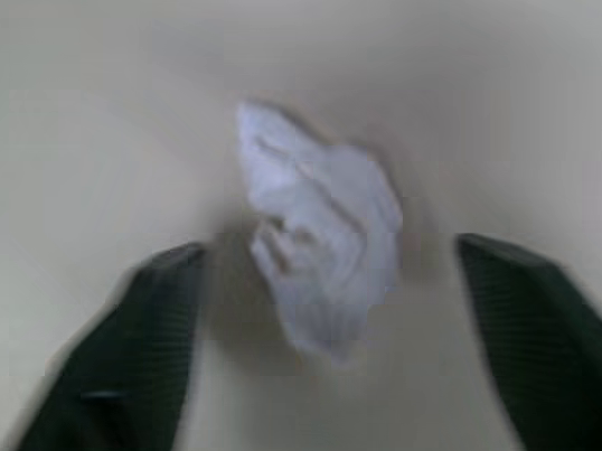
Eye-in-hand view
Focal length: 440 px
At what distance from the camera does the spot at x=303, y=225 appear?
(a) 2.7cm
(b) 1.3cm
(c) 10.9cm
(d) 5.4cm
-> (c)
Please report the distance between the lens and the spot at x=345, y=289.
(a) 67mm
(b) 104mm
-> (b)
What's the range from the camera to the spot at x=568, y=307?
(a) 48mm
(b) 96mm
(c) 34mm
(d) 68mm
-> (d)
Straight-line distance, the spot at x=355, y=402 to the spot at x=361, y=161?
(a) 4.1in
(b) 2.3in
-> (b)
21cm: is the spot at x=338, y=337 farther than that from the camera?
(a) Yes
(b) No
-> (b)
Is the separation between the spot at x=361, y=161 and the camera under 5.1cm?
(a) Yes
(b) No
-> (b)
